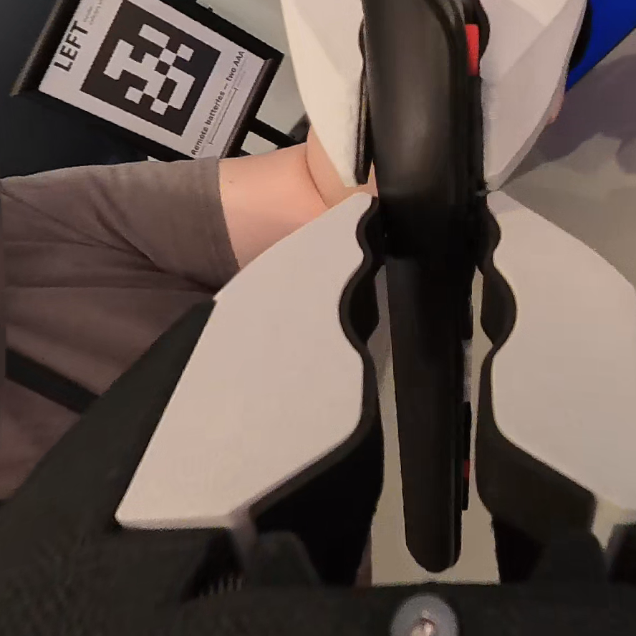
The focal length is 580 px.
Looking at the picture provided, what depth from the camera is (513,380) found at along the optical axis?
7.8 cm

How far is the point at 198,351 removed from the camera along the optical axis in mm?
92

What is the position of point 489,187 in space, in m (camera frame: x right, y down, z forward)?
(0.038, -0.029, 0.119)

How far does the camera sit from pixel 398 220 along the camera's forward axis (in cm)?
11.9

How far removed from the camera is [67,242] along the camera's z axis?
17.34 inches

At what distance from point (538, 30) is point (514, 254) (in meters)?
0.05

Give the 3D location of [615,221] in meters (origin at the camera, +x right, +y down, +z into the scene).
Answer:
(0.165, -0.052, 0.288)

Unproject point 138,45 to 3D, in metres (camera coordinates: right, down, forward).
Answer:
(-0.261, -0.415, 0.891)

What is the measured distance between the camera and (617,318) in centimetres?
8.4

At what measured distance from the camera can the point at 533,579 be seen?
5.9cm

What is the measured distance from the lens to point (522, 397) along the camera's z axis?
76 mm

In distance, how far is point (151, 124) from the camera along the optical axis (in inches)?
36.88

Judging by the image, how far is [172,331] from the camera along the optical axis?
0.10m
